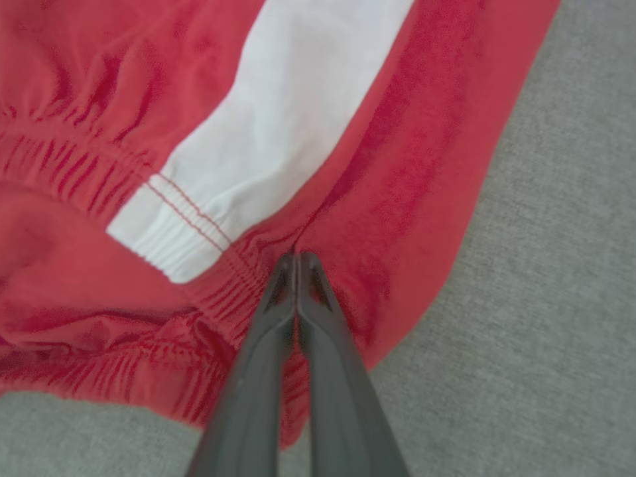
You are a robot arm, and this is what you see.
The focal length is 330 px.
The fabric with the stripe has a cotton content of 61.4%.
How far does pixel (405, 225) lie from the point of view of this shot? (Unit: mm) 104
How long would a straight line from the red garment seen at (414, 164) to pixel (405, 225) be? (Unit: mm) 20
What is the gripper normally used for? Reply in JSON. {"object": "gripper", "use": "grasping and holding things"}
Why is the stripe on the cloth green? The stripe on the cloth is white, not green.
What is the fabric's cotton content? 61.4%
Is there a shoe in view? No, there isn't.
